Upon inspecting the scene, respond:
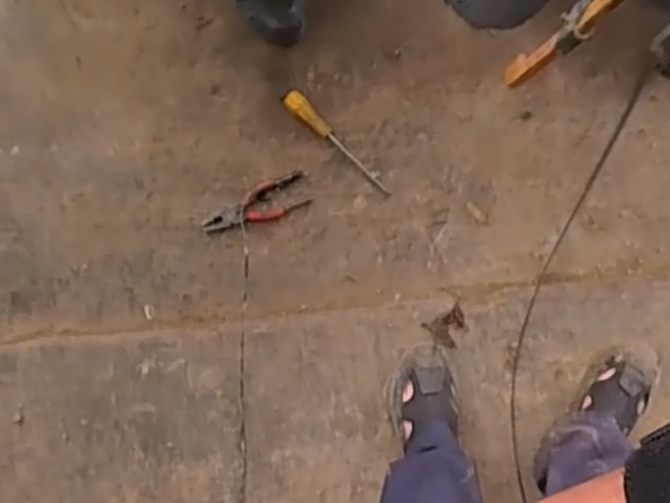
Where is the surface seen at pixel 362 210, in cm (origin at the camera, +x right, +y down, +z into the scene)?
(5.0, -7.4, 128.4)

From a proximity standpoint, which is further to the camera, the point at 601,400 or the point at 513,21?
the point at 513,21

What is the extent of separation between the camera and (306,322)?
4.185ft

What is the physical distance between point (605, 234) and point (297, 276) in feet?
1.831

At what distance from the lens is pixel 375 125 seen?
1.287m

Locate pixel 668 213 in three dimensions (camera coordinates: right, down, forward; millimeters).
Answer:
(597, -68, 1265)

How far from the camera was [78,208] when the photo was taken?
1342mm

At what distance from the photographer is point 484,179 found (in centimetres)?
126.6

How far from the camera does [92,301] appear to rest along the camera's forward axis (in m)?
1.354

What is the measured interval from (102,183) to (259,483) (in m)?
0.627

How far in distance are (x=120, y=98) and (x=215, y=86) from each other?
18.1 cm

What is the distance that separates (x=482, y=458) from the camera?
1218 millimetres

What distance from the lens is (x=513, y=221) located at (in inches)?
49.92

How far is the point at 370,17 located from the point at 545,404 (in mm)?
756

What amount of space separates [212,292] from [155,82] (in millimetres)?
401

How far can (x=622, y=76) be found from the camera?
4.158ft

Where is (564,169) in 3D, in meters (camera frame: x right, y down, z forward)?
(0.411, -0.146, 1.264)

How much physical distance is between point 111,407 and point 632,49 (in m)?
1.151

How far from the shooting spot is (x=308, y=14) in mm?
1286

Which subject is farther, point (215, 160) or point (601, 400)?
point (215, 160)
